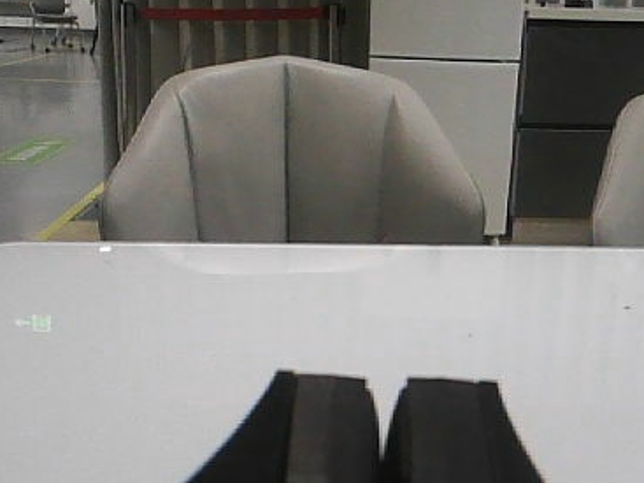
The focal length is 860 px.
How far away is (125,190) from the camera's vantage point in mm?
1059

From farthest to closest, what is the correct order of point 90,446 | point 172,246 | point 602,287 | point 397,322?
point 172,246 → point 602,287 → point 397,322 → point 90,446

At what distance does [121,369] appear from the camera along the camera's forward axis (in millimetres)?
625

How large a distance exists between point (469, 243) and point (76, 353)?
572 millimetres

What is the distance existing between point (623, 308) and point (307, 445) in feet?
2.31

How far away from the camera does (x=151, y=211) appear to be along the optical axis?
3.521ft

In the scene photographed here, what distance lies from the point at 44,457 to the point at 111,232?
54.9 cm

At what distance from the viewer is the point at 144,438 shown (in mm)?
533

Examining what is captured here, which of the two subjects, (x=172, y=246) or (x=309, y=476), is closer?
(x=309, y=476)

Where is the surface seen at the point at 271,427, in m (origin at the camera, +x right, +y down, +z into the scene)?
(-0.006, 0.022, 0.101)

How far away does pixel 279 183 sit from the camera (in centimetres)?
118.6

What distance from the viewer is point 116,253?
88.4cm

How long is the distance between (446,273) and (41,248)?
0.41 meters

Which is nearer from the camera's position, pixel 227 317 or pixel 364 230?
pixel 227 317

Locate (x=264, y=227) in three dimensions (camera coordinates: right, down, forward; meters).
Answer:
(-0.078, -0.019, 1.178)

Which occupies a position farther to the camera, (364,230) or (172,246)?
(364,230)

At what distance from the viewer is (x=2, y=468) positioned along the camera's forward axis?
1.652 ft

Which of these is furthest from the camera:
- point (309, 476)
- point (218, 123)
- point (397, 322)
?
point (218, 123)

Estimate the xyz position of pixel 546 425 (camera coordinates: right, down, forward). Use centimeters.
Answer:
(14.4, 11.8, 54.4)

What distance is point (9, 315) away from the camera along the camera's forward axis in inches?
28.64

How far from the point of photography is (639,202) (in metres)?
1.03

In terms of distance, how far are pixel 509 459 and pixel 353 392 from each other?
0.02 metres

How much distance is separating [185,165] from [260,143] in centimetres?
11.0
